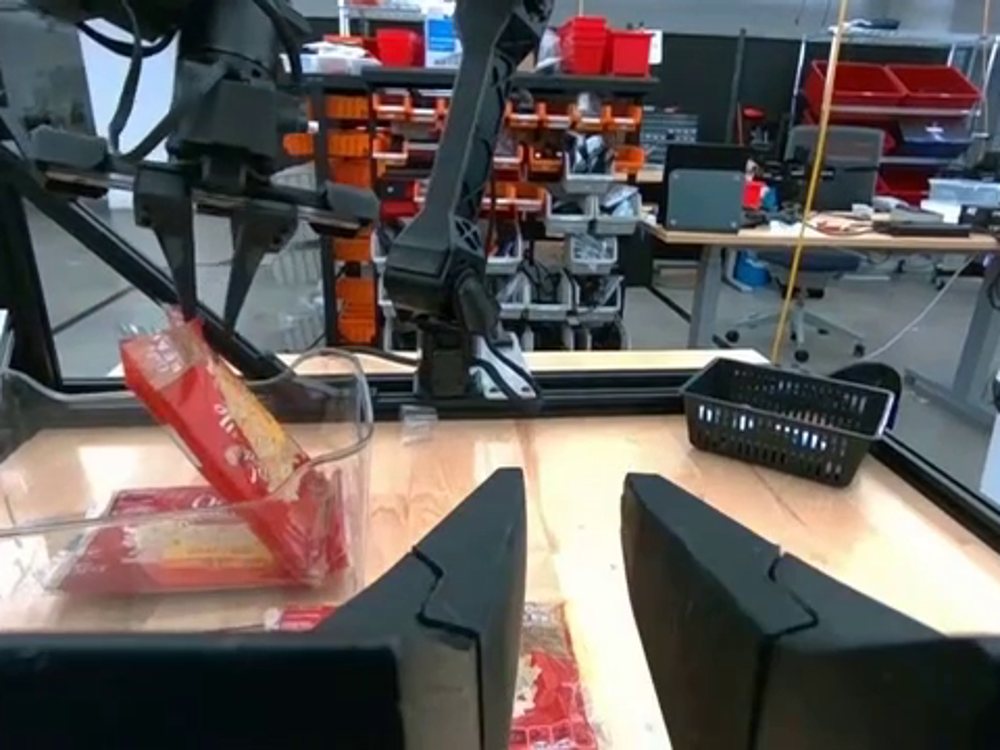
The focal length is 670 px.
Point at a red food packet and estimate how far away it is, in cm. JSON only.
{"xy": [184, 384], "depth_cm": 35.9}
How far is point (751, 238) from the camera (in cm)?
211.1
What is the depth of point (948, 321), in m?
3.748
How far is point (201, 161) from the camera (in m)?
0.366
